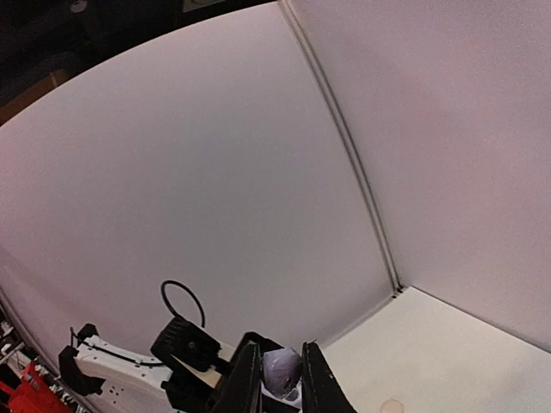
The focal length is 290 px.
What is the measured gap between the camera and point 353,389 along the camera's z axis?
58.8 centimetres

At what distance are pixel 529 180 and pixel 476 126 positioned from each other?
0.126 meters

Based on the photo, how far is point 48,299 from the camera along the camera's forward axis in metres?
0.566

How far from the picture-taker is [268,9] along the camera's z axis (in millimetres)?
668

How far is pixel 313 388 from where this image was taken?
0.212 ft

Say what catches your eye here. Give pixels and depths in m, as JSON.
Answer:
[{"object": "lavender earbud", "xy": [280, 369], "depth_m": 0.084}]

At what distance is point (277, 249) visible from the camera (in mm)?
754

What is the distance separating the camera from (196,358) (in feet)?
0.800

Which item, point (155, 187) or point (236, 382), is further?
point (155, 187)

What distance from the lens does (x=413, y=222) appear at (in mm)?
688

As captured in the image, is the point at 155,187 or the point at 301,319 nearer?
the point at 155,187

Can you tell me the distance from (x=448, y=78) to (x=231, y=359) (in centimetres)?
52.0

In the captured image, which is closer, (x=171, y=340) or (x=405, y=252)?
(x=171, y=340)

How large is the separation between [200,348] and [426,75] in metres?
0.539

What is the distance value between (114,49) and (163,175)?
7.396 feet

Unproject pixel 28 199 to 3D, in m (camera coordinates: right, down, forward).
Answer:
(-0.596, -0.016, 0.531)

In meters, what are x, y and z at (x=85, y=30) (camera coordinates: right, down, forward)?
(-1.669, -1.529, 1.866)

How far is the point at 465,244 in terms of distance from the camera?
548 mm
